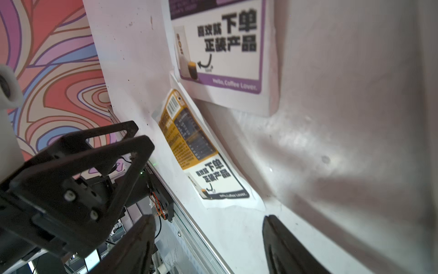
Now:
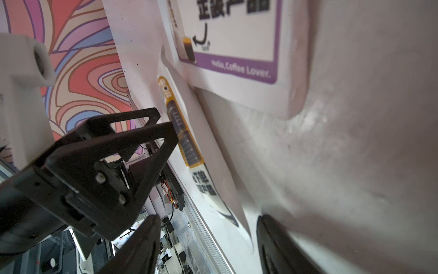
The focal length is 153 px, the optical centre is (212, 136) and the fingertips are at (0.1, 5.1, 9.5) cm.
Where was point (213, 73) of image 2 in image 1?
[214, 88]
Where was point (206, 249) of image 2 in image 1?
[199, 256]
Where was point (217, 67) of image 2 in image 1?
[217, 84]
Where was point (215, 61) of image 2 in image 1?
[216, 79]
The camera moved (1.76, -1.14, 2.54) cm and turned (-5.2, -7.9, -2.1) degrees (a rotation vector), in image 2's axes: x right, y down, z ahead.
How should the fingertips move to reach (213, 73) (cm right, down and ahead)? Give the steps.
Match in image 1: (214, 88)
Lens distortion: small
Corrected for the turn = (214, 88) rotated by (5.2, 7.9, 2.1) degrees = (238, 72)
Parallax in x = 238 - 213 = 25 px
Pixels from centre = 238 - 212 = 26 px
Depth = (focal length × move right - pixels from centre × move ahead) / parallax = (153 × 1.76 - 26 × 2.54) / 25 = (269.28 - 66.04) / 25 = 203.24 / 25 = 8.1 cm
Right of the camera ≈ 0.1 cm
Down from the camera ≈ -3.1 cm
Offset = (right, down, depth) - fingertips = (0.1, -3.1, 8.1) - (0.1, 5.1, 9.5) = (0.0, -8.2, -1.4) cm
Between the fingers? no
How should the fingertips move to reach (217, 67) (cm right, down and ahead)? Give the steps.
Match in image 1: (217, 84)
Lens distortion: small
Corrected for the turn = (217, 84) rotated by (5.2, 7.9, 2.1) degrees = (241, 68)
Parallax in x = 241 - 217 = 24 px
Pixels from centre = 241 - 212 = 29 px
Depth = (focal length × move right - pixels from centre × move ahead) / parallax = (153 × 1.76 - 29 × 2.54) / 24 = (269.28 - 73.66) / 24 = 195.62 / 24 = 8.2 cm
Right of the camera ≈ 0.3 cm
Down from the camera ≈ -3.4 cm
Offset = (right, down, depth) - fingertips = (0.3, -3.4, 8.2) - (0.1, 5.1, 9.5) = (0.2, -8.5, -1.3) cm
Between the fingers? no
